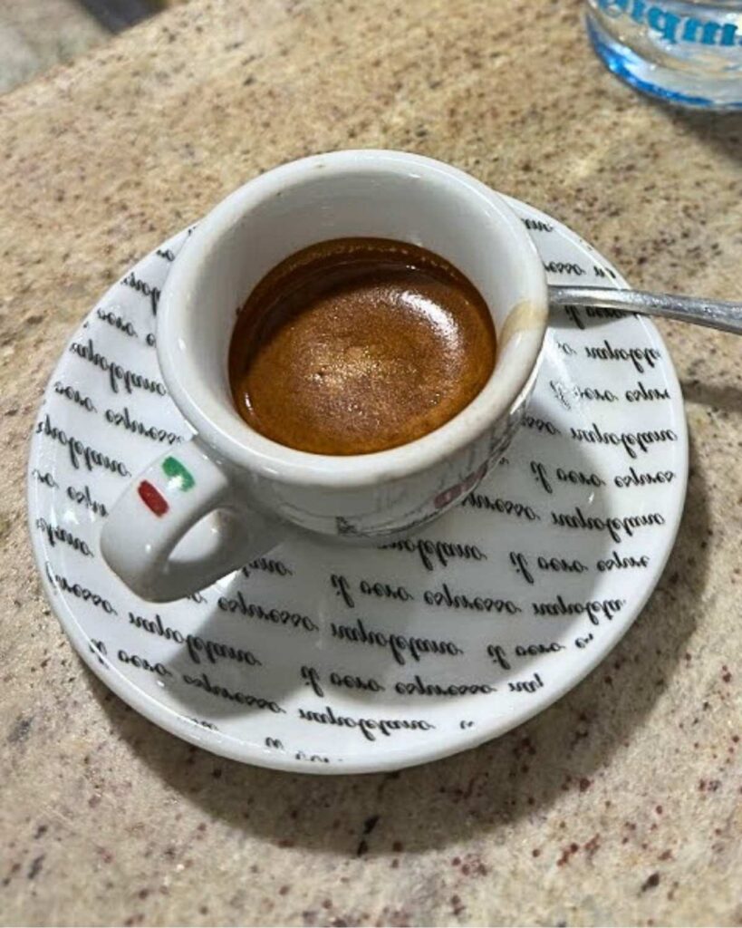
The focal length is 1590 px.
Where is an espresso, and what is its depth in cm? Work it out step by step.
Pixel: (359, 346)
Edge pixels: (229, 376), (491, 318)
Span in the image = √((491 - 229)² + (376 - 318)²) = 268 px
Actual span ≈ 4.8 cm
Distance = focal length · actual span / span in the image = 1590 · 4.8 / 268 = 28.5 cm
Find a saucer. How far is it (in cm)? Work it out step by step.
Pixel: (385, 604)
Edge pixels: (46, 590), (677, 516)
Span in the image = √((677 - 46)² + (590 - 516)²) = 635 px
Actual span ≈ 11.2 cm
Distance = focal length · actual span / span in the image = 1590 · 11.2 / 635 = 28.0 cm
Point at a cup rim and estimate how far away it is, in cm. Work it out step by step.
Pixel: (368, 463)
Edge pixels: (159, 362), (546, 307)
Span in the image = √((546 - 159)² + (362 - 307)²) = 391 px
Actual span ≈ 6.3 cm
Distance = focal length · actual span / span in the image = 1590 · 6.3 / 391 = 25.6 cm
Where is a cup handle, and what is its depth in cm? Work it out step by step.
Pixel: (172, 520)
Edge pixels: (104, 555), (243, 504)
Span in the image = √((243 - 104)² + (555 - 504)²) = 148 px
Actual span ≈ 2.4 cm
Distance = focal length · actual span / span in the image = 1590 · 2.4 / 148 = 25.8 cm
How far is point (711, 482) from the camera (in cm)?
30.5
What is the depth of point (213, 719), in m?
0.264
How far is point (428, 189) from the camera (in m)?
0.277
